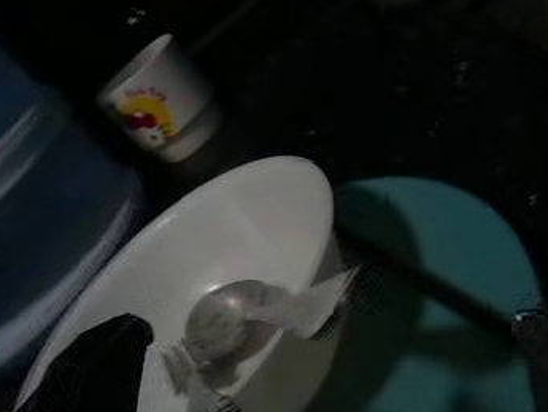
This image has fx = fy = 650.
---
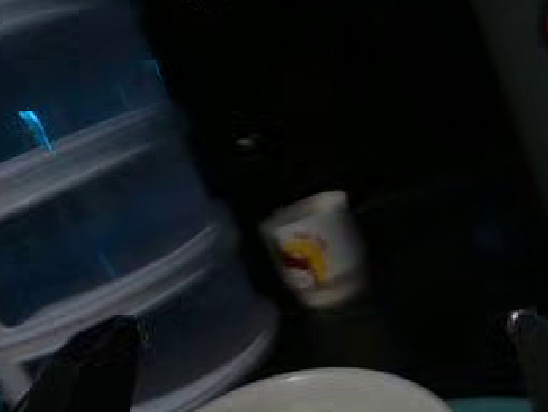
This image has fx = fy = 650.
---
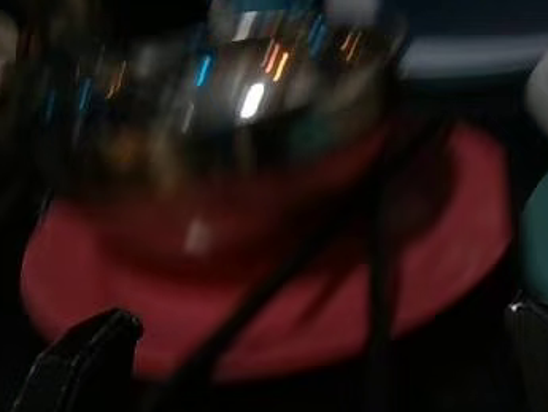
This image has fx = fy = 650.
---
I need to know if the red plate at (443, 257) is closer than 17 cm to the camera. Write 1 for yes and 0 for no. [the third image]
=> 0
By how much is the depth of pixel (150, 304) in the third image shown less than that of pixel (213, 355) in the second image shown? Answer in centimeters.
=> 25.3 cm
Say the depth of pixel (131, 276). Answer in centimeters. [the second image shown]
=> 46.5 cm
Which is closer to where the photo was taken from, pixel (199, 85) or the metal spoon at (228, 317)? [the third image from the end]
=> The metal spoon at (228, 317)
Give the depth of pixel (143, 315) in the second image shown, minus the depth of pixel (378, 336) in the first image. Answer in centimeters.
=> 23.1 cm
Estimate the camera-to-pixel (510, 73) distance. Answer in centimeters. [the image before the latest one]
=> 46.6 cm
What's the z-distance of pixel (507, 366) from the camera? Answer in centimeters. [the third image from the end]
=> 18.1 cm
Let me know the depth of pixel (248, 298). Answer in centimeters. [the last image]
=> 22.6 cm
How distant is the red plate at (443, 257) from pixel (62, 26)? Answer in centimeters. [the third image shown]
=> 46.3 cm
